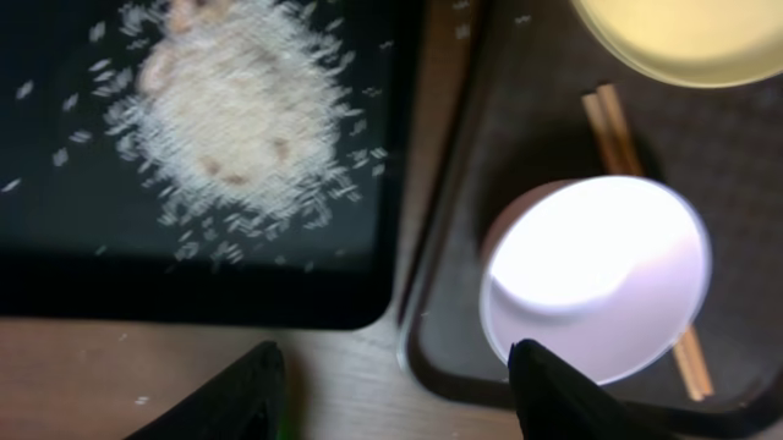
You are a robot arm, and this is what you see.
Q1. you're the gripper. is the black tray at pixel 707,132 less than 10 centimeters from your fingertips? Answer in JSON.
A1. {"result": false}

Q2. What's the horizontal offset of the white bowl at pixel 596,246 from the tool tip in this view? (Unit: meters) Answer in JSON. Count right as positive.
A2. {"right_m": 0.125}

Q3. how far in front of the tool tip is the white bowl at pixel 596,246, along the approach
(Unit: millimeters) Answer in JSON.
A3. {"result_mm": 143}

